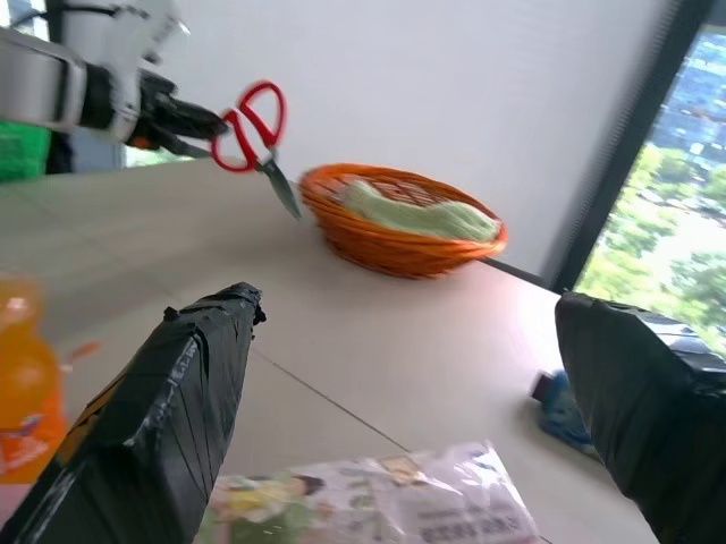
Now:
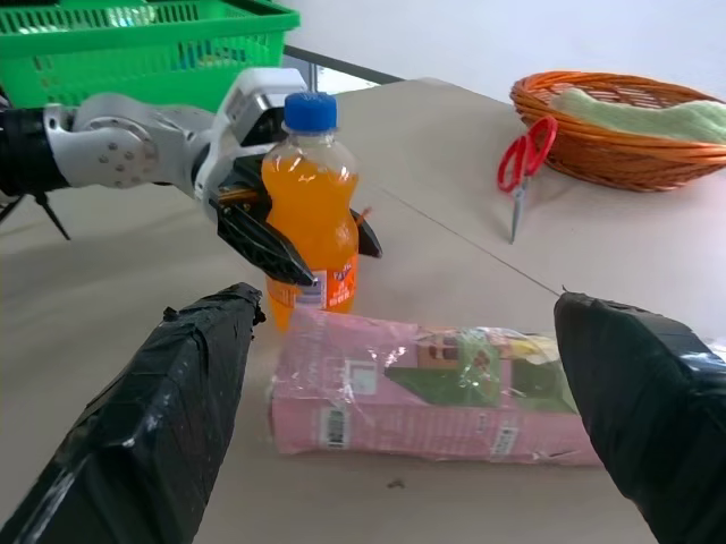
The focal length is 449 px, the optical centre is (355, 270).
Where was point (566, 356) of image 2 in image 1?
on the gripper
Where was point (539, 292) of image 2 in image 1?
[313, 395]
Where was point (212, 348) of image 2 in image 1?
on the gripper
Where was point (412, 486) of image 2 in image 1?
out of view
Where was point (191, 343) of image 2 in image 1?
on the gripper
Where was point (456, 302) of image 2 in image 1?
hidden
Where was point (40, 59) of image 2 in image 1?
out of view
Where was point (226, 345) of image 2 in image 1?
on the gripper
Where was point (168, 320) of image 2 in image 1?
on the gripper
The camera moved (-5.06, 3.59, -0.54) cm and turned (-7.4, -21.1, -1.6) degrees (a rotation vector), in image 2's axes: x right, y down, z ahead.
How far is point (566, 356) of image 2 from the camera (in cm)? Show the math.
Match in image 1: it moves with the camera, so can't triangulate
Depth: about 9.5 cm
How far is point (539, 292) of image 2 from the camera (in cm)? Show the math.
Match in image 1: (313, 395)
Lens distortion: small
Corrected for the turn = (313, 395) rotated by (7.4, 21.1, 1.6) degrees = (478, 338)
Shift in x = 478 - 539 = -61 px
Pixels from centre = 478 - 355 = 123 px
Depth = (focal length * move right - pixels from centre * move ahead) / shift = (449 * (-5.06) - 123 * (-0.54)) / (-61) = (-2271.94 - (-66.42)) / (-61) = -2205.52 / (-61) = 36.2 cm
